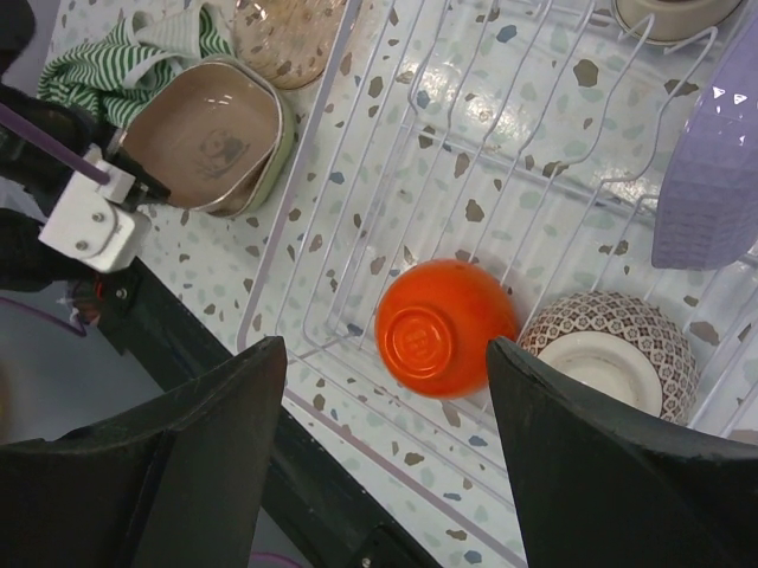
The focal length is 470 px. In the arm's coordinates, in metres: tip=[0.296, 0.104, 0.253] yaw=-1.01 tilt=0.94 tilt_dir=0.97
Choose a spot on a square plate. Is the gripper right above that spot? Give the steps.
Square plate: at (711, 178)
Spot straight below the gripper: (535, 304)
Gap right in the picture ≈ 0.097 m
Gap up in the picture ≈ 0.063 m
Picture right, in the arm's axes = (cos(yaw), sin(yaw)) = (cos(-1.01), sin(-1.01)) = (0.532, -0.847)
Picture up, in the arm's axes = (-sin(yaw), cos(yaw)) = (0.847, 0.532)
Move = gap right · picture right + gap up · picture up = 0.097 · (0.532, -0.847) + 0.063 · (0.847, 0.532) = (0.105, -0.049) m
Goal = tip + move = (0.296, 0.104) + (0.105, -0.049) = (0.401, 0.055) m
Length of the move = √(0.105² + (-0.049)²) = 0.116 m
Lined up (within 0.02 m)? 0.116 ≥ 0.02, so no
